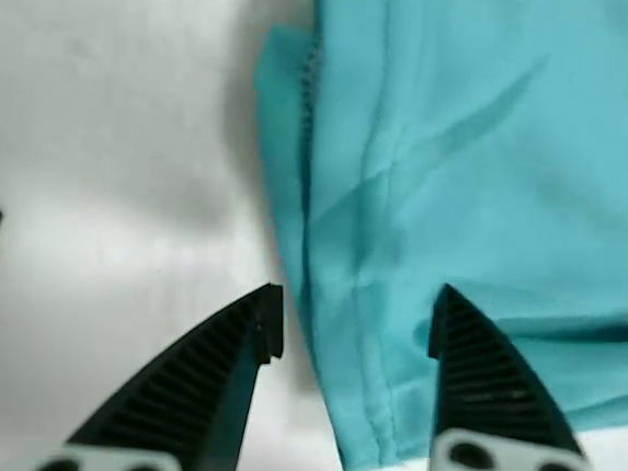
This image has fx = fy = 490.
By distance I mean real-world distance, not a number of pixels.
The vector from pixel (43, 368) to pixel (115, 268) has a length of 47 mm.
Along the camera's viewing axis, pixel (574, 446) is 79 mm out.
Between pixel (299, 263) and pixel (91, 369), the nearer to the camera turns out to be pixel (299, 263).
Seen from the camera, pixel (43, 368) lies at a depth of 160 mm.
